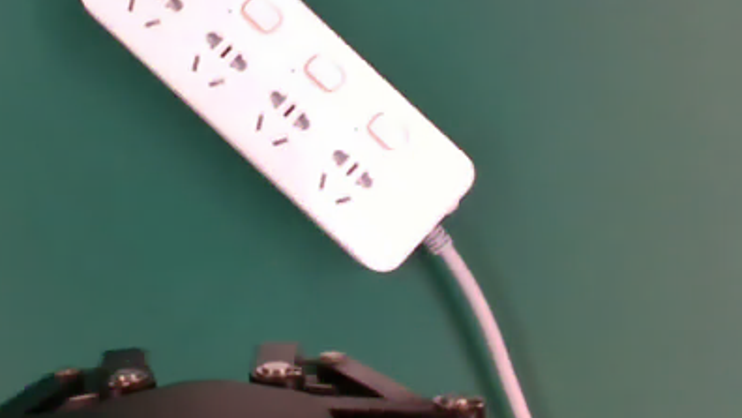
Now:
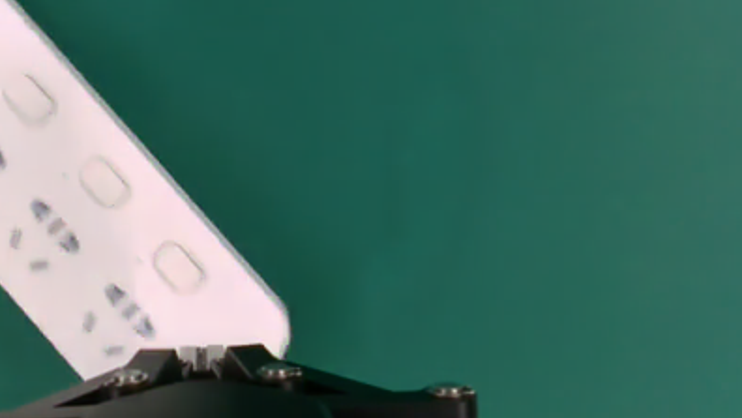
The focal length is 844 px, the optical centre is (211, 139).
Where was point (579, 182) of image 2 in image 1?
[661, 47]
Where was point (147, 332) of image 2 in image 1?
[366, 183]
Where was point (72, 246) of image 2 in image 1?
[303, 124]
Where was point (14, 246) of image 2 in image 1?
[258, 128]
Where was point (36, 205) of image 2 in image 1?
[273, 95]
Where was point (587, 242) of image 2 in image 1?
[670, 91]
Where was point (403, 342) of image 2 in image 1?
[544, 180]
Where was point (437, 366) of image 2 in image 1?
[570, 195]
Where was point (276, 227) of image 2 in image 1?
[441, 103]
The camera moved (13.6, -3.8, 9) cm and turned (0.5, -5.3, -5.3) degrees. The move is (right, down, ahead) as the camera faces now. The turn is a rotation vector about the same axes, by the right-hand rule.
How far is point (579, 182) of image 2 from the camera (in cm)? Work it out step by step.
Same point in image 1: (661, 47)
Lens distortion: small
Without the rotation = (661, 47) rotated by (-0.5, 5.3, 5.3) degrees = (773, 97)
Shift in x = 773 − 579 = 194 px
Pixels from centre = 773 − 211 = 562 px
Depth = (focal length × move right − pixels from centre × move ahead) ÷ shift = (844 × 13.6 − 562 × 9) ÷ 194 = (11478.4 − 5058) ÷ 194 = 6420.4 ÷ 194 = 33.1 cm
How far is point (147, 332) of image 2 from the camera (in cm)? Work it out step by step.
Same point in image 1: (366, 183)
Lens distortion: small
Without the rotation = (366, 183) rotated by (-0.5, 5.3, 5.3) degrees = (443, 210)
Shift in x = 443 − 147 = 296 px
Pixels from centre = 443 − 211 = 232 px
Depth = (focal length × move right − pixels from centre × move ahead) ÷ shift = (844 × 13.6 − 232 × 9) ÷ 296 = (11478.4 − 2088) ÷ 296 = 9390.4 ÷ 296 = 31.7 cm
